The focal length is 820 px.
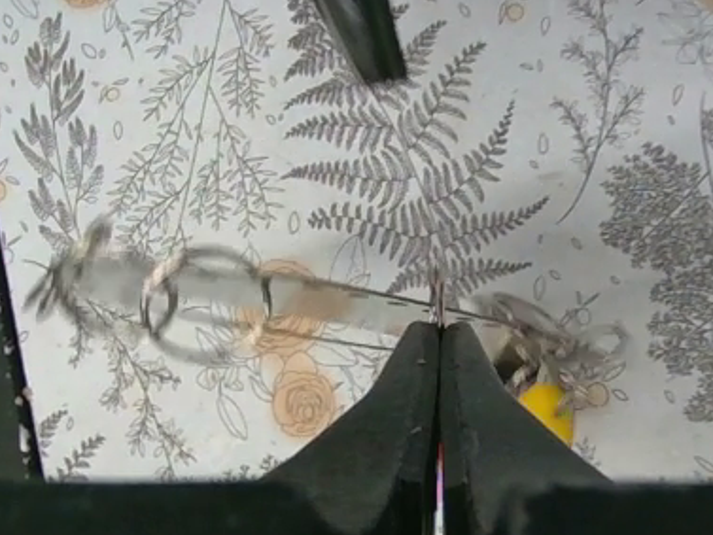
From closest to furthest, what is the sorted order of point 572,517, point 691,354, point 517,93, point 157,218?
point 572,517, point 691,354, point 517,93, point 157,218

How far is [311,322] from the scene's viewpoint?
1.130ft

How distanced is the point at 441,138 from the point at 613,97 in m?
0.074

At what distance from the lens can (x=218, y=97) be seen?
361mm

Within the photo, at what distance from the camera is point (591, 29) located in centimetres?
33.4

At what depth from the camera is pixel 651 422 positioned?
31.6 centimetres

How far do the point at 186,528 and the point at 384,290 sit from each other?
0.307 metres

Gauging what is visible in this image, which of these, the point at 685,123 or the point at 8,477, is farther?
the point at 8,477

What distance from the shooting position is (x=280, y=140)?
1.162ft

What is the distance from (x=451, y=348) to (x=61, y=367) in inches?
10.83

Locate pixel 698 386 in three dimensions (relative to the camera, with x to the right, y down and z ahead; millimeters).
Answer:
(136, 47, 313)

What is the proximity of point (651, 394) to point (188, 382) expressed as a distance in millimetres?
190

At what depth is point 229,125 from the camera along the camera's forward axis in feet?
1.178

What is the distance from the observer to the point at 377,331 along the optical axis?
1.112ft

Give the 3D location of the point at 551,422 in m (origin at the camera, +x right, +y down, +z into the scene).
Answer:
(0.076, 0.060, 0.314)

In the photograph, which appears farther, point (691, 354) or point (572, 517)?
point (691, 354)

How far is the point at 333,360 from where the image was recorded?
0.341 meters
